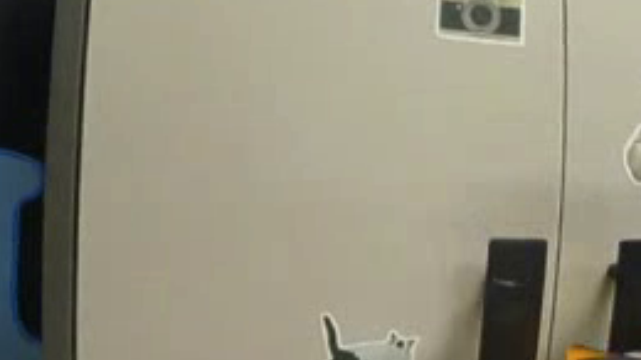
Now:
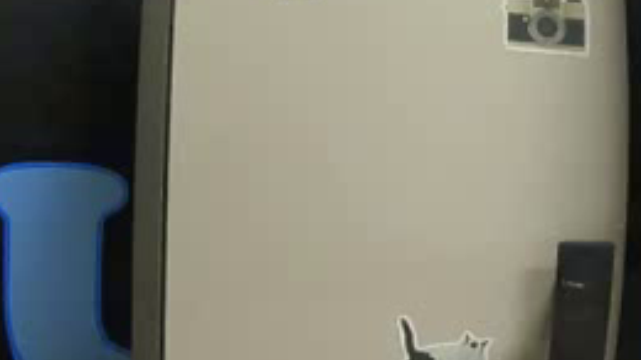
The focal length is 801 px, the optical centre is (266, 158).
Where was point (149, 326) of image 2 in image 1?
[61, 317]
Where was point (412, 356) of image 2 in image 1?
[336, 355]
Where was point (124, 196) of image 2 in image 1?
[38, 181]
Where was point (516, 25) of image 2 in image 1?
[449, 13]
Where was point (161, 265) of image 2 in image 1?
[73, 253]
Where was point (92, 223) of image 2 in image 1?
[7, 209]
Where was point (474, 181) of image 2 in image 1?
[401, 172]
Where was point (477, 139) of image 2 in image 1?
[405, 129]
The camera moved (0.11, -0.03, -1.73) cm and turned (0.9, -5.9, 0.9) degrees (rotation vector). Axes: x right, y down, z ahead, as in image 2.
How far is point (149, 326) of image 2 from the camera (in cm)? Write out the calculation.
In image 1: (61, 317)
Lens distortion: too large to triangulate
Estimated depth ≈ 42.3 cm
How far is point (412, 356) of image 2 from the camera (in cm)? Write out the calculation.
In image 1: (336, 355)
Lens distortion: too large to triangulate
Estimated depth ≈ 42.1 cm
